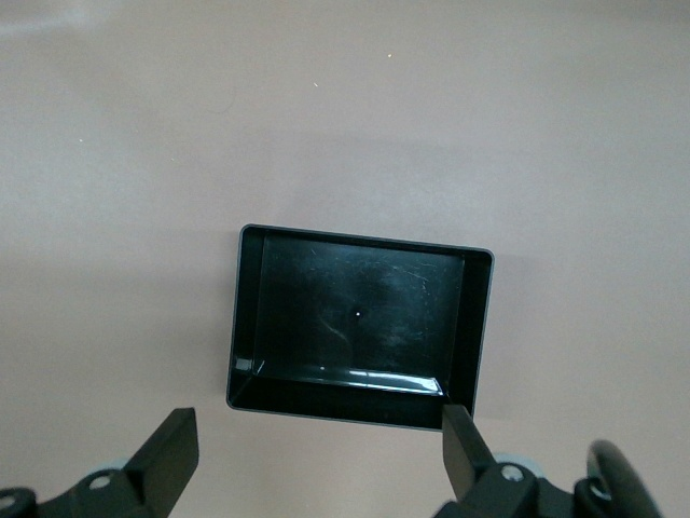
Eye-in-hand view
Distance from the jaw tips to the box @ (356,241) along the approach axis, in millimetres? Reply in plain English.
Along the tool axis, the box @ (356,241) sits beyond the tool tip by 445 mm.
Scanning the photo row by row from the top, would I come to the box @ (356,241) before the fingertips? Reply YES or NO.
YES.
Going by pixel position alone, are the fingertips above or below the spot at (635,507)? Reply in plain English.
In the photo, the fingertips are above the spot at (635,507).
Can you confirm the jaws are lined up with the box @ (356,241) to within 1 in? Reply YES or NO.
NO.
